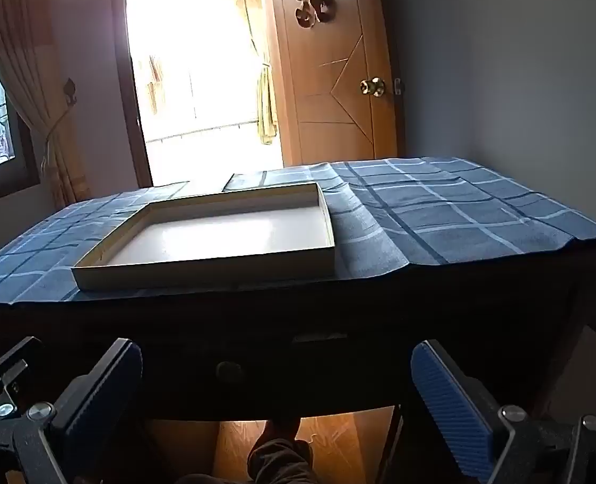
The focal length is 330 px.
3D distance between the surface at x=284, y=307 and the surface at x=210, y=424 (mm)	802
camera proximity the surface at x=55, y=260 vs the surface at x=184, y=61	surface at x=55, y=260
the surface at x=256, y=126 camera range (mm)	3109
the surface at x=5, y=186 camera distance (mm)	1142
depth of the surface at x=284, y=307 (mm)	310
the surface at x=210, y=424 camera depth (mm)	878
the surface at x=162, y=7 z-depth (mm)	2189
